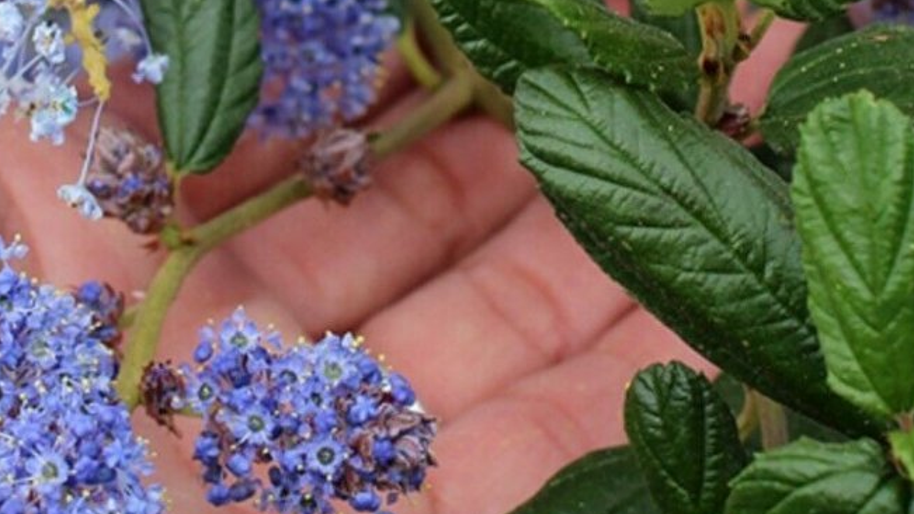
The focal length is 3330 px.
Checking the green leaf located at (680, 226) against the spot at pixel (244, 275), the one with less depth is the green leaf located at (680, 226).
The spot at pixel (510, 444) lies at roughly 15.9 in from the camera.
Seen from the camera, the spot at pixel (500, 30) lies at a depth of 13.9 in.
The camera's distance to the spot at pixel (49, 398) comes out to 13.3 in.
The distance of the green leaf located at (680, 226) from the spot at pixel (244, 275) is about 4.2 in.
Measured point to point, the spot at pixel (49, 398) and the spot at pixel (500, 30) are 2.4 in apart.
